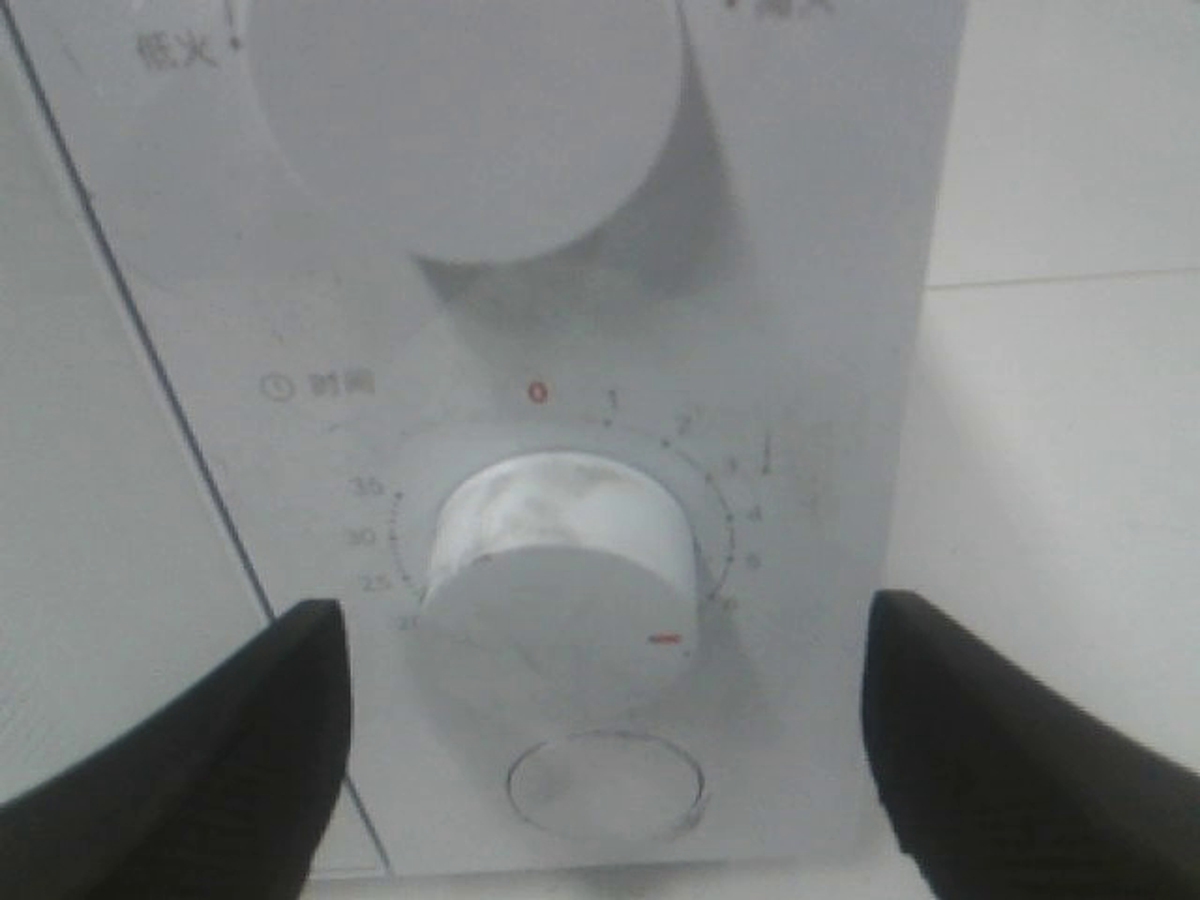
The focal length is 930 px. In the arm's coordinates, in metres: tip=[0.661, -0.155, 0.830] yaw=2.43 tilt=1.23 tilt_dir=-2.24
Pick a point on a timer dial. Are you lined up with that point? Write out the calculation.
Timer dial: pixel (565, 591)
Going straight down, the gripper lands at: (602, 659)
Gap right in the picture ~ -0.005 m
Gap up in the picture ~ 0.002 m
Picture right, in the arm's axes = (cos(yaw), sin(yaw)) = (cos(2.43), sin(2.43)) = (-0.757, 0.653)
Picture up, in the arm's axes = (-sin(yaw), cos(yaw)) = (-0.653, -0.757)
Move = gap right * picture right + gap up * picture up = -0.005 * (-0.757, 0.653) + 0.002 * (-0.653, -0.757) = (0.002, -0.005) m
New position = tip + move = (0.661, -0.155) + (0.002, -0.005) = (0.663, -0.160) m
Length of the move = sqrt(0.002**2 + (-0.005)**2) = 0.005 m
Lined up (within 0.02 m)? 0.005 < 0.02, so yes
